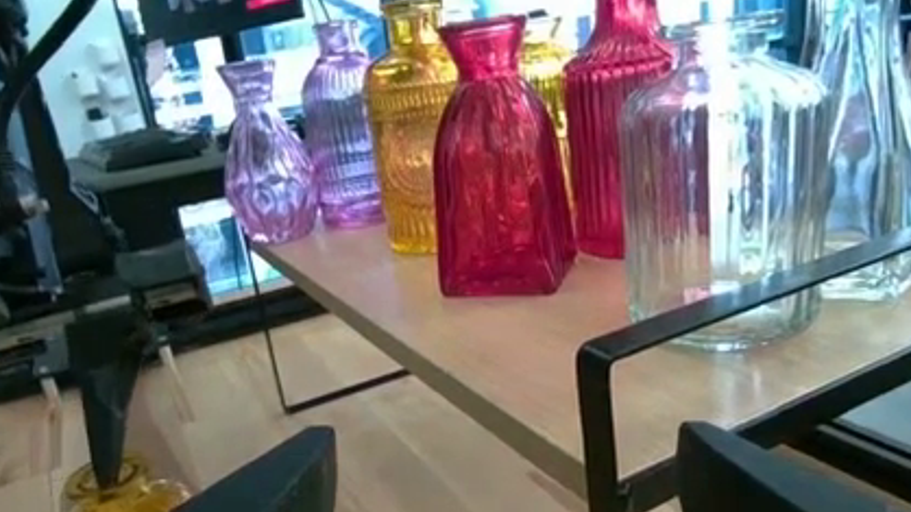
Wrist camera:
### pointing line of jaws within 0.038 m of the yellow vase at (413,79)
no

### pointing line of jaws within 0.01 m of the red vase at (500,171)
no

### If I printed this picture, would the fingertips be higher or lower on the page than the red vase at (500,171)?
lower

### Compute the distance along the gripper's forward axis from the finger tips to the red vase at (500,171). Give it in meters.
0.197 m

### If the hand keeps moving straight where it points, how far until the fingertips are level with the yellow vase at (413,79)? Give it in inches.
11.2 in

